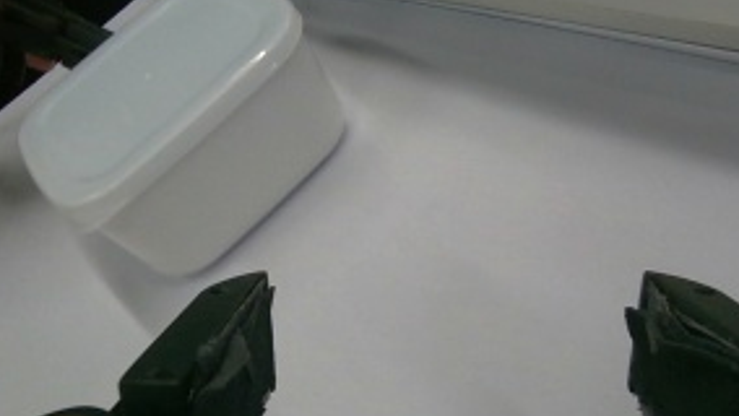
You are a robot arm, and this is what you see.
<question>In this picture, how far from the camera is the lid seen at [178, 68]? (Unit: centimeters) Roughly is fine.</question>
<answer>approx. 23 centimeters</answer>
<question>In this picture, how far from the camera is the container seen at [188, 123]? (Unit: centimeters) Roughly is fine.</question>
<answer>approx. 21 centimeters</answer>
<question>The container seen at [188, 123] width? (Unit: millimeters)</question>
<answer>approx. 113 millimeters</answer>
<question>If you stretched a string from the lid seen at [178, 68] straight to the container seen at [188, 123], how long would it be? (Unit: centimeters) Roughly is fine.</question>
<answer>approx. 4 centimeters</answer>
